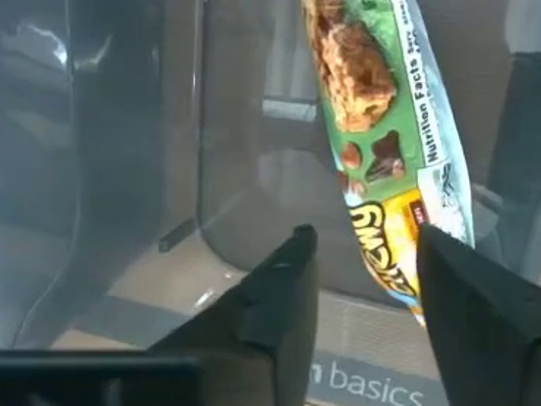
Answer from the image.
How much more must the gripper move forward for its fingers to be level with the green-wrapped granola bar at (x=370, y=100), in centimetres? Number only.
3.2
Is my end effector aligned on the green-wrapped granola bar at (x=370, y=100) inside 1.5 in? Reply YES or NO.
YES.
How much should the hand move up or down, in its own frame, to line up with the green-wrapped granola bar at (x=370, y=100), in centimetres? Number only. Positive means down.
-2.8
